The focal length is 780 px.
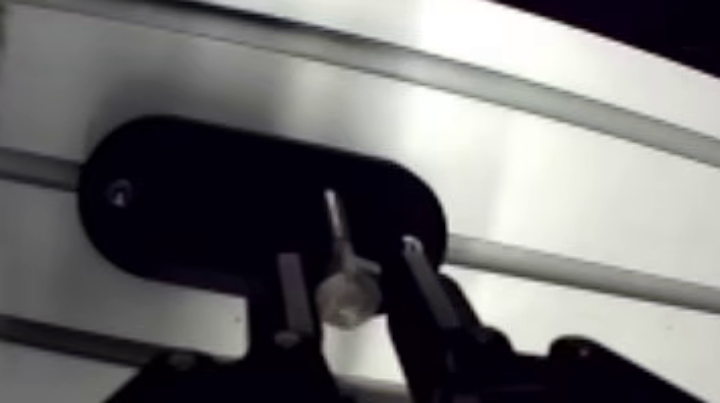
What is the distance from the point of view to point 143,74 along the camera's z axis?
205mm

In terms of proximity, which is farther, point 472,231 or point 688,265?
point 688,265

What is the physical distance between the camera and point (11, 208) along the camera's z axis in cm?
20.5

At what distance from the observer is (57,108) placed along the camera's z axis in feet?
0.66

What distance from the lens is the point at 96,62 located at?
0.661 ft

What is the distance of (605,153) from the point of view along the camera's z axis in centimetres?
24.0

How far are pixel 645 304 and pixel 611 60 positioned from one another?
84 millimetres

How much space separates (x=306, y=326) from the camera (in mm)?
144

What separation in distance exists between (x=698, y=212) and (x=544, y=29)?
87 millimetres

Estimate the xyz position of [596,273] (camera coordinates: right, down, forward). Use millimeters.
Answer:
(81, 24, 255)

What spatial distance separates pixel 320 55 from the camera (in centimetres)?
21.9

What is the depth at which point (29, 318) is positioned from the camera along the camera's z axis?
21.3cm

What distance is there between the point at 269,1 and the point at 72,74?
0.190ft

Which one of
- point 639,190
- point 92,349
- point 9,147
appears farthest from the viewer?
point 639,190

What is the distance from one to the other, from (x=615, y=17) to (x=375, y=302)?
0.12 m

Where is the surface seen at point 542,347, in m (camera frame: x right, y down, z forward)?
(0.061, 0.047, 0.250)

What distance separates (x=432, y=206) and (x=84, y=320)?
10.6 centimetres

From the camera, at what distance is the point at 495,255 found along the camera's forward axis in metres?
0.24

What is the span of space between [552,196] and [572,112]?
0.03 meters

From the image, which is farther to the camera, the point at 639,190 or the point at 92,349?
the point at 639,190

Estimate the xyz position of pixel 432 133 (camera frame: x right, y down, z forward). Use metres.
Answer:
(0.021, -0.020, 0.226)

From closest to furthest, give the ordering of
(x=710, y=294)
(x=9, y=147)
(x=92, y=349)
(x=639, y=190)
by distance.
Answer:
(x=9, y=147) → (x=92, y=349) → (x=639, y=190) → (x=710, y=294)

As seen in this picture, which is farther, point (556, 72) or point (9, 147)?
point (556, 72)
